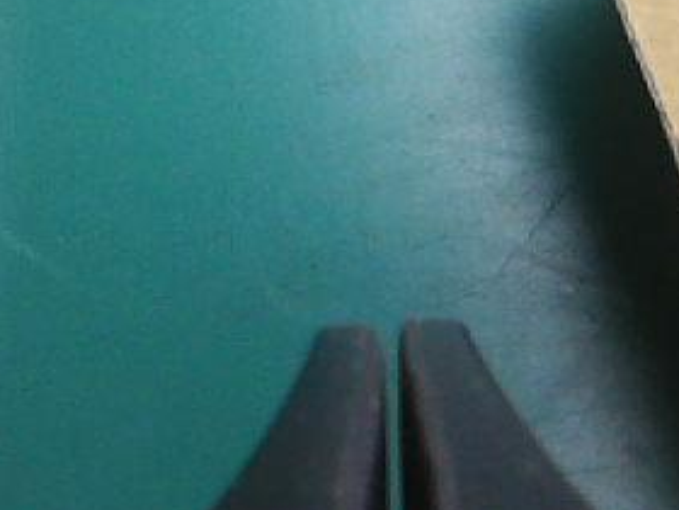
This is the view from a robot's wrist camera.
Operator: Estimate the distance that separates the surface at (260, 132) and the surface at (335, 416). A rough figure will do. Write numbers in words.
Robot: One hundred ninety-six millimetres
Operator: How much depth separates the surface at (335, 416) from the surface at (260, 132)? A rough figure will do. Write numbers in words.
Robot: One hundred ninety millimetres
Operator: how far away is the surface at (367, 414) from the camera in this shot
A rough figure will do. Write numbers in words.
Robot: One hundred millimetres
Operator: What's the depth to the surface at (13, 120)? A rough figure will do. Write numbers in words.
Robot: Two hundred ninety-three millimetres
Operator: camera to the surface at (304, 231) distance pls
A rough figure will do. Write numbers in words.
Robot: Two hundred eighty-eight millimetres
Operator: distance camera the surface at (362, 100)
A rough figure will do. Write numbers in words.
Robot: Two hundred eighty-seven millimetres
